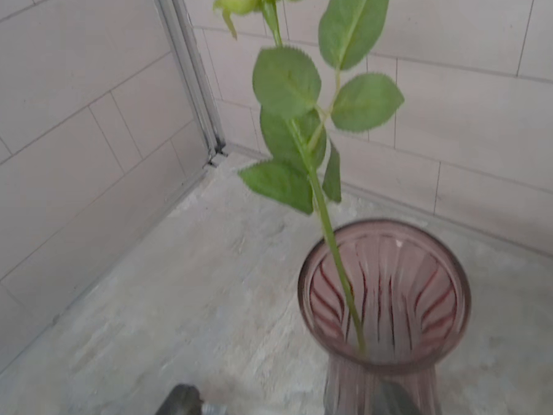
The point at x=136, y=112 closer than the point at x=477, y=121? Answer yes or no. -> No
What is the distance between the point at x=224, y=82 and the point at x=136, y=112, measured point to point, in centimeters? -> 14.7
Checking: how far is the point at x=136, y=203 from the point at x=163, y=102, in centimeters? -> 16.5
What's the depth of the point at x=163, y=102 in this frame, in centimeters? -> 68.2
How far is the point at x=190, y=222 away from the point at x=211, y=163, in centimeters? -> 12.5
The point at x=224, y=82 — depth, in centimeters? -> 65.8
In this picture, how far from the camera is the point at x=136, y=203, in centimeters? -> 71.3
